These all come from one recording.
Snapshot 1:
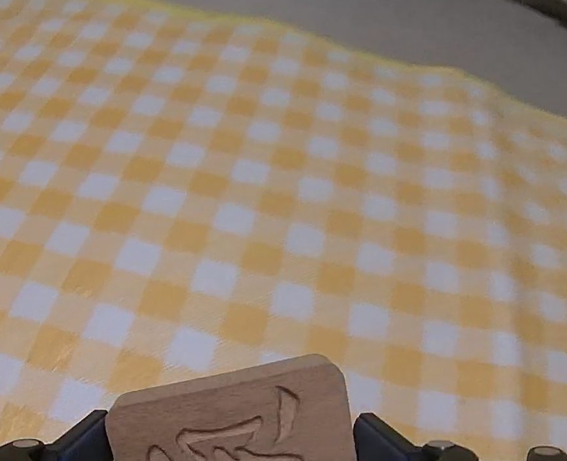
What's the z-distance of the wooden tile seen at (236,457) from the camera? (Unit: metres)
around 0.118 meters

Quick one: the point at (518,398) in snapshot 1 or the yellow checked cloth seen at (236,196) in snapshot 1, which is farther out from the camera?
the yellow checked cloth seen at (236,196) in snapshot 1

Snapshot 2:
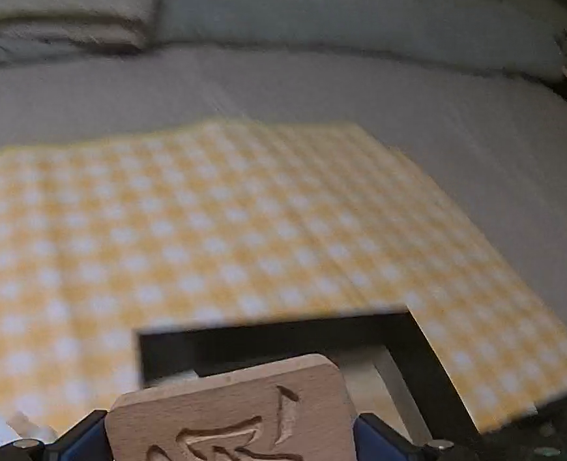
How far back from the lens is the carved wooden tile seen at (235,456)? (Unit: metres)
around 0.120 meters

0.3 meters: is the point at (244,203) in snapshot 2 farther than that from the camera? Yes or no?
yes

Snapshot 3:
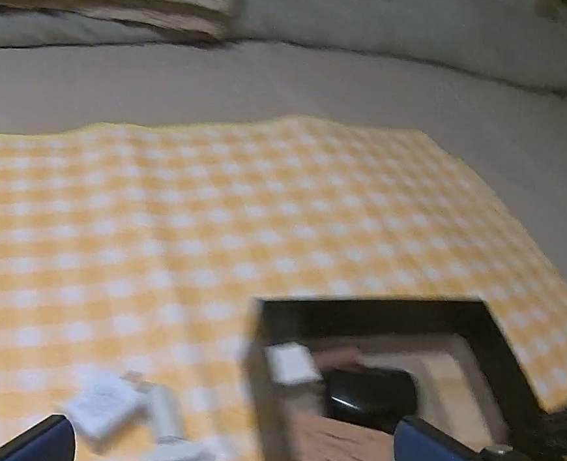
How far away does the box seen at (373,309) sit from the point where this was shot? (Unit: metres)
around 0.358 meters

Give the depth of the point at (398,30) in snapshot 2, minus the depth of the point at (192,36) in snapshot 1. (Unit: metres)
0.693 meters

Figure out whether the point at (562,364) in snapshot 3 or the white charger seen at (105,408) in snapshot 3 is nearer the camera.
the white charger seen at (105,408) in snapshot 3

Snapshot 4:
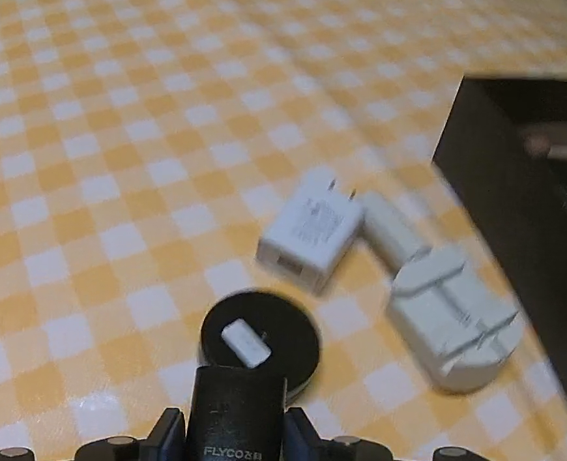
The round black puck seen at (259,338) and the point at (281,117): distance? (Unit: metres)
around 0.159 meters

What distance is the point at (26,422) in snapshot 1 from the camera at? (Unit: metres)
around 0.168 meters

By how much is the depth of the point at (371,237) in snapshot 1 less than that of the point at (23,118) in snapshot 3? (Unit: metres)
0.272 meters

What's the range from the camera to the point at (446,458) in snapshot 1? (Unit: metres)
around 0.088 meters

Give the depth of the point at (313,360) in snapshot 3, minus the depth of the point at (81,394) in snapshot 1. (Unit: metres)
0.163 meters

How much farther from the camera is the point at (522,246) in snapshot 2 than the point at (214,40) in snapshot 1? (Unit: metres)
0.231 meters

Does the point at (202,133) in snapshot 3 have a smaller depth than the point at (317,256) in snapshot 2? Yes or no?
no

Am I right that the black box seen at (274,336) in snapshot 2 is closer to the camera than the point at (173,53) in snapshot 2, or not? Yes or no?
yes

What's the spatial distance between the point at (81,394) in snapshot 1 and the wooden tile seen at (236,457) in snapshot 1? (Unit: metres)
around 0.097 meters

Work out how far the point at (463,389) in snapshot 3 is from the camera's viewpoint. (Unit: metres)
around 0.357 meters

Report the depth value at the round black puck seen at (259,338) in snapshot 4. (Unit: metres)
around 0.181 meters

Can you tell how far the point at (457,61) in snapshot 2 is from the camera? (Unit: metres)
around 1.155 meters

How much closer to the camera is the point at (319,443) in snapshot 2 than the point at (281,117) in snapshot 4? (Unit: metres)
0.172 meters

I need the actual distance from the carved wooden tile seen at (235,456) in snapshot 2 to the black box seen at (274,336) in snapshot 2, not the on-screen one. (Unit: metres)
around 0.208 meters

